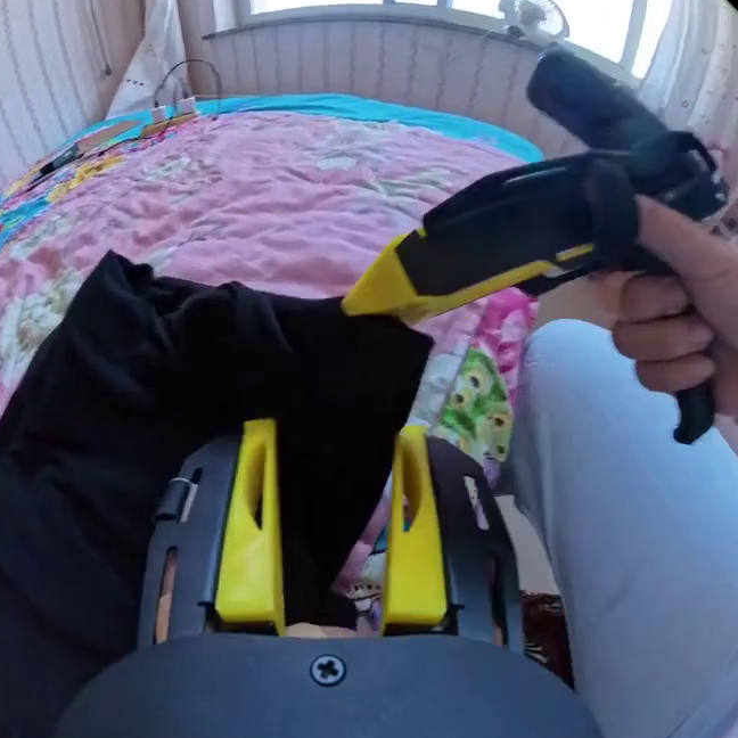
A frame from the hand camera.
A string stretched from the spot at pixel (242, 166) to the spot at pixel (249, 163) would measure 0.03 meters.
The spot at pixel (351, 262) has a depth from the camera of 0.41 meters.
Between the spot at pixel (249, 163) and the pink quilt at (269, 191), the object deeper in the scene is the spot at pixel (249, 163).
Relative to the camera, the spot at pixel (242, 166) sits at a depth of 0.64 meters.
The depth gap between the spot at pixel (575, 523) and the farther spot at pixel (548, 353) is 0.12 meters.
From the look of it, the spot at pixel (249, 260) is 0.41 meters from the camera.
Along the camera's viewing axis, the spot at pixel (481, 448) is 0.35 meters out.
